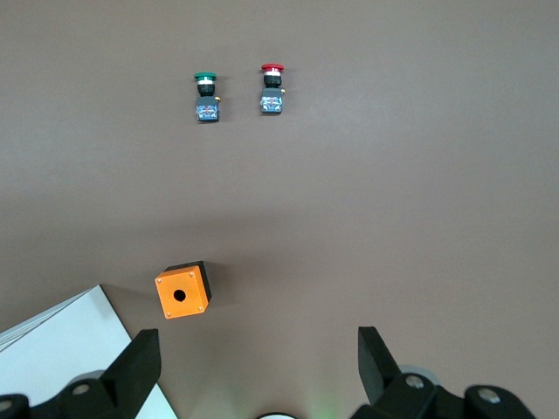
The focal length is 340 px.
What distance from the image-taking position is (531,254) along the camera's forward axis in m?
0.627

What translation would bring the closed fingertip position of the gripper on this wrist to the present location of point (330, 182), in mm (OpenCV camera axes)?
(99, -112, 450)

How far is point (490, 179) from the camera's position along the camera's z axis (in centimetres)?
60.6

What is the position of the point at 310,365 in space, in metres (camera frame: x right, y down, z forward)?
(0.058, 0.311, 0.676)

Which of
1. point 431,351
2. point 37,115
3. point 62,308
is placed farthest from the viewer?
point 431,351

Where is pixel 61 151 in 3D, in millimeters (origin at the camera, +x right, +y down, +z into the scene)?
(-404, -109, 615)

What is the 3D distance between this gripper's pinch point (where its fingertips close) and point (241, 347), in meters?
0.557

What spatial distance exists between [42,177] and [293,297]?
0.523m

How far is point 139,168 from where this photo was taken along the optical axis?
617mm

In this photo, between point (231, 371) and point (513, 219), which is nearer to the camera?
point (513, 219)

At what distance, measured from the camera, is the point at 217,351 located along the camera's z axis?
2.216 feet

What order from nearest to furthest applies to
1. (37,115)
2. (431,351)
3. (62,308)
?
(62,308)
(37,115)
(431,351)

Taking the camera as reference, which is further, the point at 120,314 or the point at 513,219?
the point at 120,314

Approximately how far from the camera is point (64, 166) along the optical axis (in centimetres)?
62.0

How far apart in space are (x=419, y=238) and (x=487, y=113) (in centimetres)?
25.0

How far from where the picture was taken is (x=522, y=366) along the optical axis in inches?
26.17

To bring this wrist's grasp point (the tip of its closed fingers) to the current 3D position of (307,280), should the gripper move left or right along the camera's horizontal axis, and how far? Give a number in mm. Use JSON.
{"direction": "right", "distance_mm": 59}

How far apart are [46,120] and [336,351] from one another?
0.697 meters

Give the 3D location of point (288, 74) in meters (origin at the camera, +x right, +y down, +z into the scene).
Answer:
(0.012, -0.237, 0.585)

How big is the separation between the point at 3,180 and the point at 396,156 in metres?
0.727

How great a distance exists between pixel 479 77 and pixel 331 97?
0.839ft

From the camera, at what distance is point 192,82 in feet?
1.939

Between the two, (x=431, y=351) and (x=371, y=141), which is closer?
(x=371, y=141)

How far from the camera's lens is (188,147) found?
0.609 meters

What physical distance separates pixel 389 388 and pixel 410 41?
60.9cm

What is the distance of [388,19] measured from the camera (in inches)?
22.27

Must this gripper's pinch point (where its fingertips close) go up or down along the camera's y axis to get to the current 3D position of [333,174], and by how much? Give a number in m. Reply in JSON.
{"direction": "up", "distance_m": 0.126}
